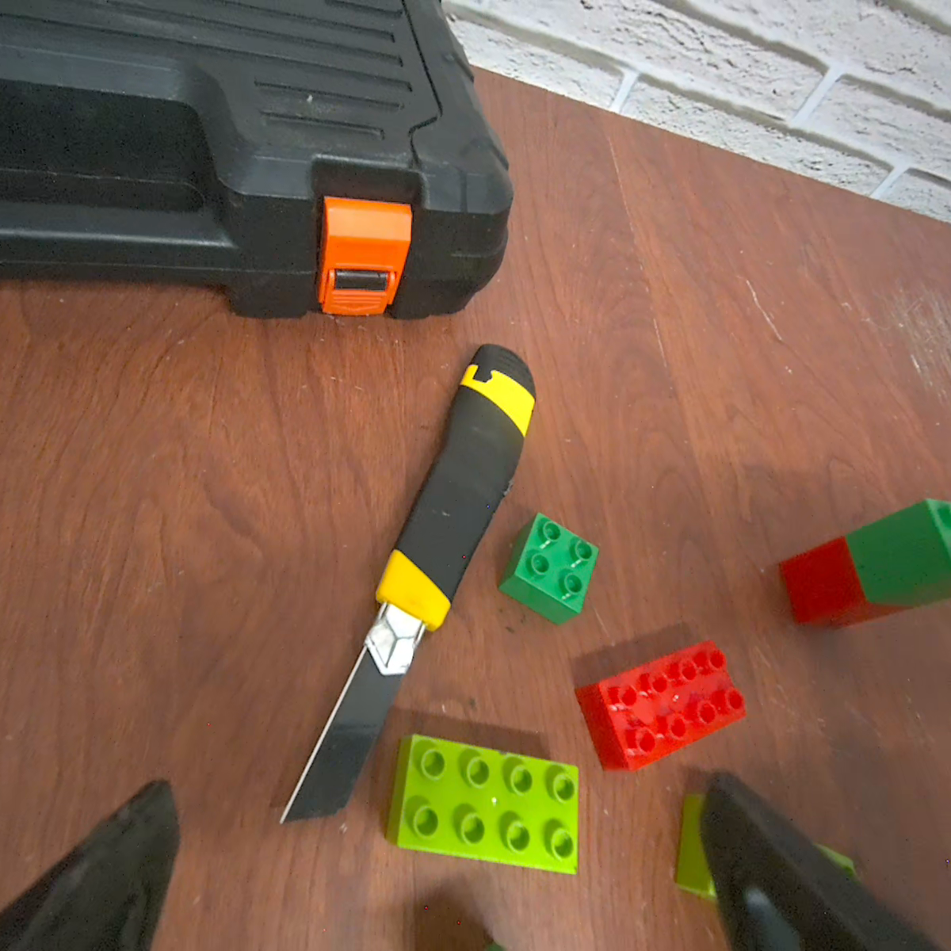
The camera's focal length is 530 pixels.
1. In this image, how far are the gripper's fingertips from the red oblong brick seen at column 661, row 705? Tell me briefly.
15.3 cm from the fingertips.
2. What distance along the pointing axis separates the jaws from the yellow-black utility knife seen at column 448, row 526? Tell me briefly.
Around 13.1 cm forward.
3. Which way to the lime oblong brick seen at column 485, row 802 from the tool tip, left or right? Tell me briefly.
My answer: right.
4. The dark green square brick seen at column 551, row 568 - right of the hand or not?
yep
